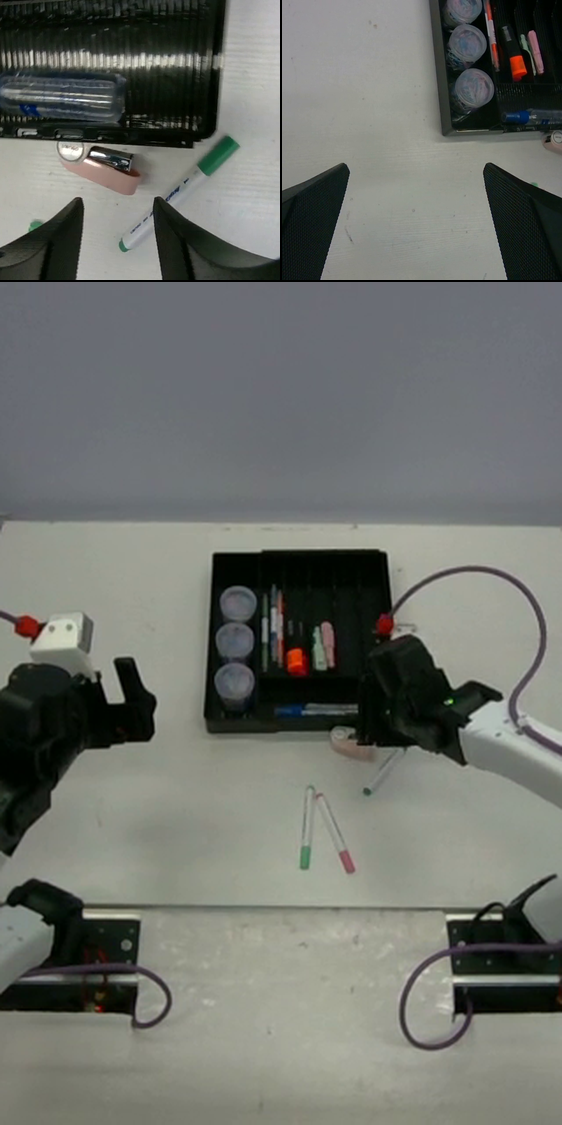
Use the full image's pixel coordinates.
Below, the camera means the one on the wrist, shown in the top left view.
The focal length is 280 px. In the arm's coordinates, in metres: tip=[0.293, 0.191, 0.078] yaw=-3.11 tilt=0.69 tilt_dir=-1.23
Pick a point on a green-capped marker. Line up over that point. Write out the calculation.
Green-capped marker: at (179, 193)
Where the gripper would land: (137, 173)
Gap right in the picture ≈ 0.031 m
Gap up in the picture ≈ -0.015 m
Picture right, in the arm's axes = (cos(yaw), sin(yaw)) = (cos(-3.11), sin(-3.11)) = (-1.000, -0.032)
Picture up, in the arm's axes = (-sin(yaw), cos(yaw)) = (0.032, -1.000)
Move = gap right × picture right + gap up × picture up = 0.031 × (-1.000, -0.032) + (-0.015) × (0.032, -1.000) = (-0.031, 0.014) m
Target = tip + move = (0.293, 0.191) + (-0.031, 0.014) = (0.262, 0.205) m
Distance to move = √((-0.031)² + 0.014²) = 0.034 m
Lined up to begin with (within 0.02 m)? 0.034 ≥ 0.02, so no
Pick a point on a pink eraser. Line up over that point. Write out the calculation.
Pink eraser: at (102, 170)
Where the gripper would land: (137, 173)
Gap right in the picture ≈ -0.024 m
Gap up in the picture ≈ 0.003 m
Picture right, in the arm's axes = (cos(yaw), sin(yaw)) = (cos(-3.11), sin(-3.11)) = (-1.000, -0.032)
Picture up, in the arm's axes = (-sin(yaw), cos(yaw)) = (0.032, -1.000)
Move = gap right × picture right + gap up × picture up = -0.024 × (-1.000, -0.032) + 0.003 × (0.032, -1.000) = (0.024, -0.002) m
Target = tip + move = (0.293, 0.191) + (0.024, -0.002) = (0.317, 0.189) m
Distance to move = √(0.024² + (-0.002)²) = 0.024 m
Lined up to begin with (within 0.02 m)? 0.024 ≥ 0.02, so no
